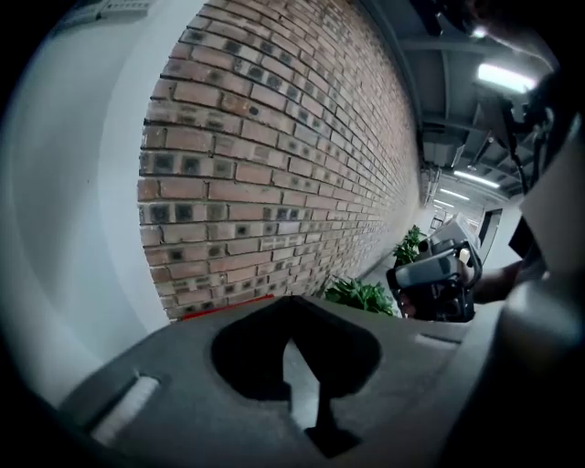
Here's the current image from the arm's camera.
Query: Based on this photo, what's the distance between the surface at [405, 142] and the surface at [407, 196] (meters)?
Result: about 1.433 m
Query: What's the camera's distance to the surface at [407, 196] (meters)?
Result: about 2.339 m
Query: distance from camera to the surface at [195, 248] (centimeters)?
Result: about 35.6 cm
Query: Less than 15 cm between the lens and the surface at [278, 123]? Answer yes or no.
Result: no
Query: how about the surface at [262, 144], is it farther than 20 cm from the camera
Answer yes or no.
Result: yes
